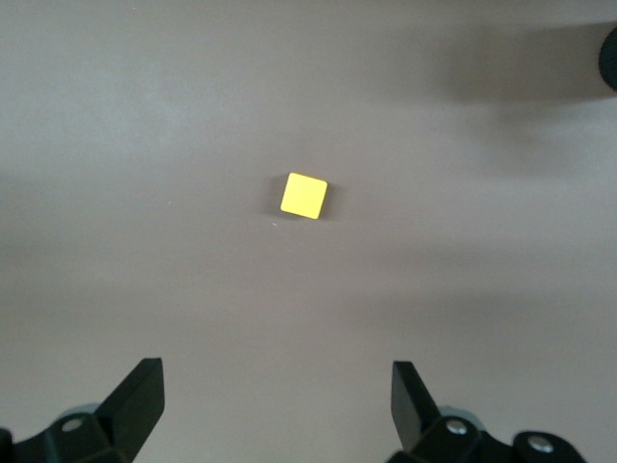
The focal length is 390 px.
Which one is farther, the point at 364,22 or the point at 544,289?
the point at 544,289

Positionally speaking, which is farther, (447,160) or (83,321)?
(83,321)

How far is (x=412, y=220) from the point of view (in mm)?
551

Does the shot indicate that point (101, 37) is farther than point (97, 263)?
No

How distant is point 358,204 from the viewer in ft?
1.793

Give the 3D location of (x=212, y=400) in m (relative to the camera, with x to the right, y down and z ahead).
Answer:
(-0.148, 0.260, 0.596)

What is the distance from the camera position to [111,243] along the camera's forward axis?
553mm

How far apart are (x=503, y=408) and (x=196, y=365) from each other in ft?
1.570

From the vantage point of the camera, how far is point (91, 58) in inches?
20.12

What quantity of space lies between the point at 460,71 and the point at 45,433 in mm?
565

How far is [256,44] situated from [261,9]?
44 mm

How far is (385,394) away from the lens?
596 millimetres

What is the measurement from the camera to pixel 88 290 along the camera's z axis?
0.565 meters

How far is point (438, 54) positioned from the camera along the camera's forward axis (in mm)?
514

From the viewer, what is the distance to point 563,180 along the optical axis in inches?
21.37

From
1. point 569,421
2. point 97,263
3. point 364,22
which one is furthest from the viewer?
point 569,421

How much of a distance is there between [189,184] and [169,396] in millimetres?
327

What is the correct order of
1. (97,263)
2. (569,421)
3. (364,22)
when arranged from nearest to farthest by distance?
(364,22) < (97,263) < (569,421)

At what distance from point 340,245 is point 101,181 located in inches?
13.62

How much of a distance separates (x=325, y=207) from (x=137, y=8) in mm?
360

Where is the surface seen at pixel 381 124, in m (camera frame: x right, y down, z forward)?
(0.099, -0.146, 0.528)

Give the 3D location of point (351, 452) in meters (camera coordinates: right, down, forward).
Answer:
(0.067, 0.350, 0.612)

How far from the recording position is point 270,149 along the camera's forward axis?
53.3cm
